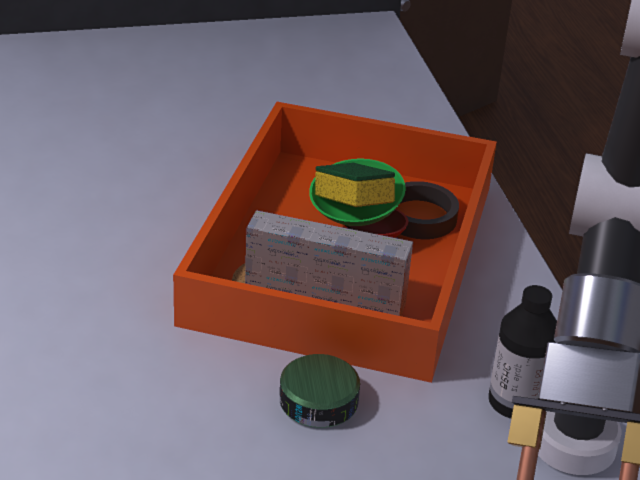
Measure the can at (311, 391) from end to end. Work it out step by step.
Actual span ~ 8.3 cm
Edge pixels: (280, 391), (359, 391)
Span in the image = 359 - 280 = 79 px
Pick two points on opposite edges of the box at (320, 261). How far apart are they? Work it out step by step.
Actual span ~ 19.0 cm
Edge pixels: (246, 246), (408, 279)
Span in the image = sqrt((408 - 246)**2 + (279 - 246)**2) = 165 px
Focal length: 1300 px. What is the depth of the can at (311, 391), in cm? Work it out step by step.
Distance from the camera = focal length * actual span / span in the image = 1300 * 8.3 / 79 = 136.6 cm
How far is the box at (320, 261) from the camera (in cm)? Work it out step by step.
Distance from the camera = focal length * actual span / span in the image = 1300 * 19.0 / 165 = 149.7 cm
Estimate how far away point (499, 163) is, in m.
2.94
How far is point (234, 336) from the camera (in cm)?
146.8
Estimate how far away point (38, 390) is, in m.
1.39
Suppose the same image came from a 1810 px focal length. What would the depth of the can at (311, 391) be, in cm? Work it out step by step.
Distance from the camera = focal length * actual span / span in the image = 1810 * 8.3 / 79 = 190.2 cm
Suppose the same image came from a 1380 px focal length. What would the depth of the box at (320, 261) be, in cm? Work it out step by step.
Distance from the camera = focal length * actual span / span in the image = 1380 * 19.0 / 165 = 158.9 cm
